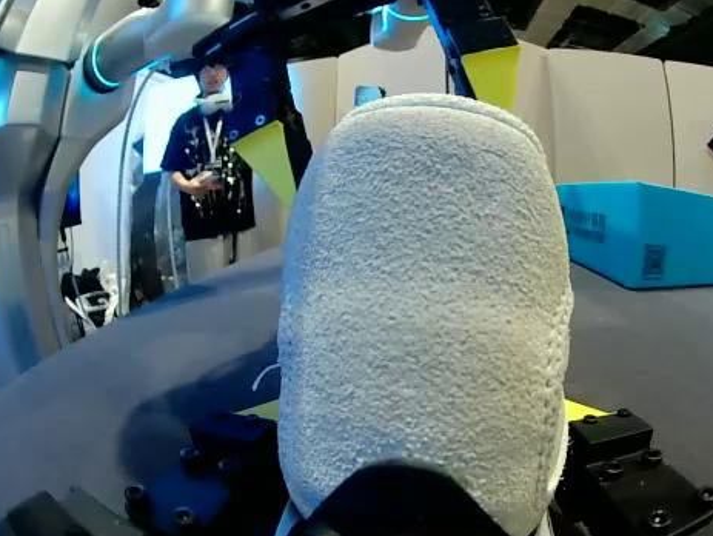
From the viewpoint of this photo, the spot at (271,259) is 647mm away.
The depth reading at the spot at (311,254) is 69mm.
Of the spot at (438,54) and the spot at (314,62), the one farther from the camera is the spot at (314,62).
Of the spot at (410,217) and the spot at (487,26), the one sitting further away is the spot at (487,26).
